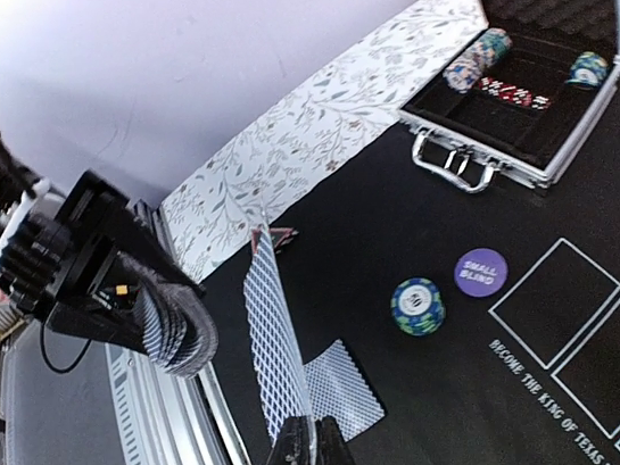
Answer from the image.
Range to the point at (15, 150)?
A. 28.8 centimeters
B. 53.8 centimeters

B.

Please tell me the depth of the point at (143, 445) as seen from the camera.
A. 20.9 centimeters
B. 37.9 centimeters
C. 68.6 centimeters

B.

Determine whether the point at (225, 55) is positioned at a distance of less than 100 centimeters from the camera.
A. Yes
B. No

A.

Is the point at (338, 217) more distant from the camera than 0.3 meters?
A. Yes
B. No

A.

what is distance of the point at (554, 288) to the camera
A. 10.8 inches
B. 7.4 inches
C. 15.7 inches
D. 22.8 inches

A.

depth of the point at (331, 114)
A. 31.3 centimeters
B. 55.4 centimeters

B.

